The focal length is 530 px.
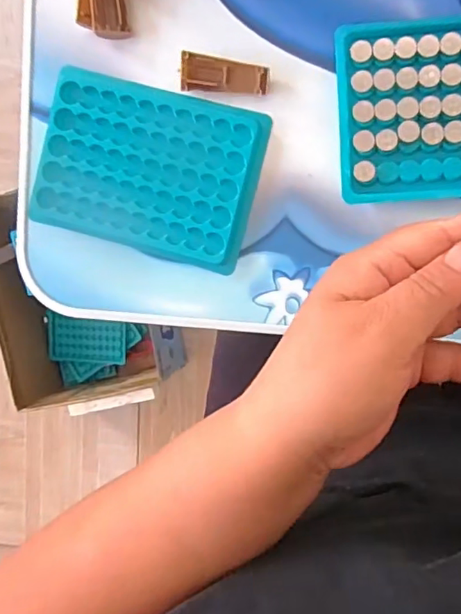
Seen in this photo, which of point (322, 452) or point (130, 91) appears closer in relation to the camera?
point (322, 452)

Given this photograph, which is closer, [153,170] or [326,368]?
[326,368]

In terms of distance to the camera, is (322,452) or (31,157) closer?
(322,452)

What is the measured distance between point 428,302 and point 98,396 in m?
0.631

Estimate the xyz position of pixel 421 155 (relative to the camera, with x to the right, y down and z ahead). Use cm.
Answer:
(10.3, -8.1, 27.0)

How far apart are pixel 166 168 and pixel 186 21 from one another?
8.6cm

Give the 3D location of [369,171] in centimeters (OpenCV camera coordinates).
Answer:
(7.4, -7.3, 27.1)

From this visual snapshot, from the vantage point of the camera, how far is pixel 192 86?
296mm

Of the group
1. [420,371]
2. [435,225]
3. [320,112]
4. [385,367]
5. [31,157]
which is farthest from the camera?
[31,157]

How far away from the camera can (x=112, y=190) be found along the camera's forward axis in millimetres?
311

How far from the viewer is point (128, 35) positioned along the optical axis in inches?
11.90

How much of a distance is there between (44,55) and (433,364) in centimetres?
28.2

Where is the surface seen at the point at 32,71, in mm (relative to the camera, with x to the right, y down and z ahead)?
(-117, -141, 318)

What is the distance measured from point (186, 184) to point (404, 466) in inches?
8.26

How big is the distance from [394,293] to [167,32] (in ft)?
0.693

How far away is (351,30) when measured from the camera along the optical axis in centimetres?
26.7

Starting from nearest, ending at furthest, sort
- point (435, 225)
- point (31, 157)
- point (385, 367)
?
1. point (385, 367)
2. point (435, 225)
3. point (31, 157)

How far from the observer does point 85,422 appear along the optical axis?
926 mm

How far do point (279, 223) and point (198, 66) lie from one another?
9.9 centimetres

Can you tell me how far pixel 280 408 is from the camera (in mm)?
204

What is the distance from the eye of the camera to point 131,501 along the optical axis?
0.251m

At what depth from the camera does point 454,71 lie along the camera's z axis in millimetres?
257

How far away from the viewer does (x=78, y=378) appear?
35.21 inches
